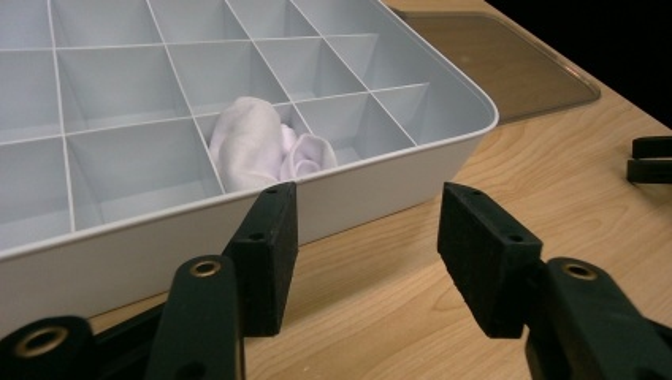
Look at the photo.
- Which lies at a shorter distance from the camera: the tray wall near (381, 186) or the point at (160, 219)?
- the point at (160, 219)
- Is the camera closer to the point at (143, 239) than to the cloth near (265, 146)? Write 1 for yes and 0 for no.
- 1
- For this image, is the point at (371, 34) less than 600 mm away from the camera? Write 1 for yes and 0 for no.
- 1
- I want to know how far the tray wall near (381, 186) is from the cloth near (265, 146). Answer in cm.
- 8.7 cm
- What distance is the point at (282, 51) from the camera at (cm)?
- 31.0 cm
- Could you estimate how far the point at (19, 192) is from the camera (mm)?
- 208 mm
